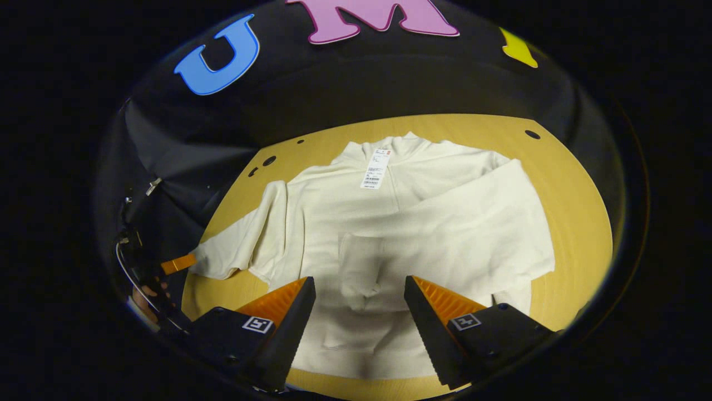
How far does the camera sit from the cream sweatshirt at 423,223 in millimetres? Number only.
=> 239
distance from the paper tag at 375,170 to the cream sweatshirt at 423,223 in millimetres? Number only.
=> 170
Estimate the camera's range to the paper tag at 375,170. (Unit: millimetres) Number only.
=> 357
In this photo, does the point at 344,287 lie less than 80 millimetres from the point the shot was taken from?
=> no
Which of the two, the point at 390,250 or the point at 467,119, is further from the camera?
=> point at 467,119
